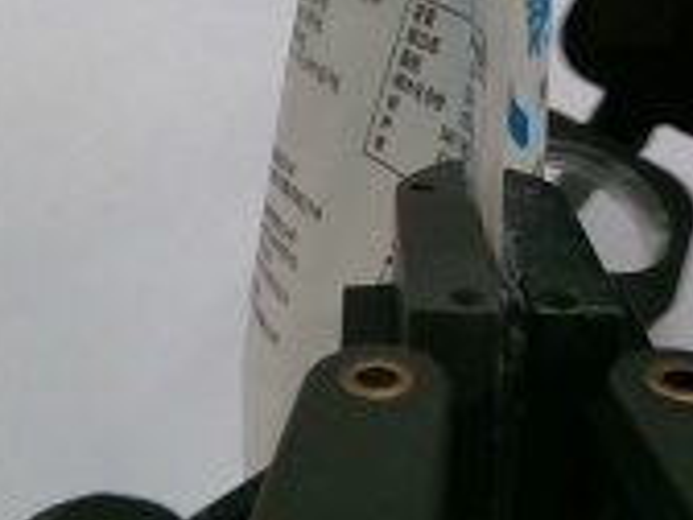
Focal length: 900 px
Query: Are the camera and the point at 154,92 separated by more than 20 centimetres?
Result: yep
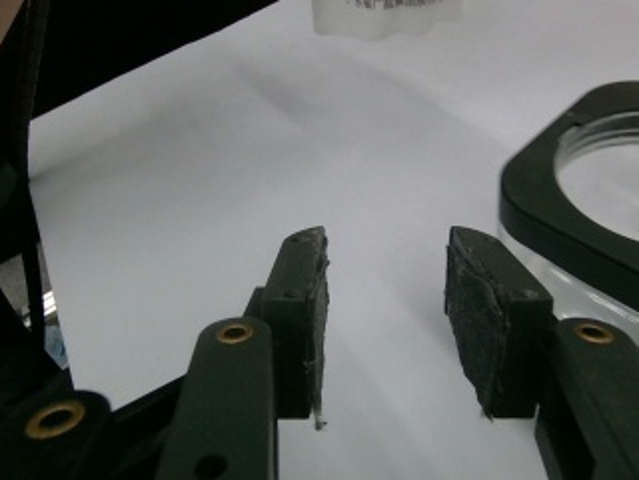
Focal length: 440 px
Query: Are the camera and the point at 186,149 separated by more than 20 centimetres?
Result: yep
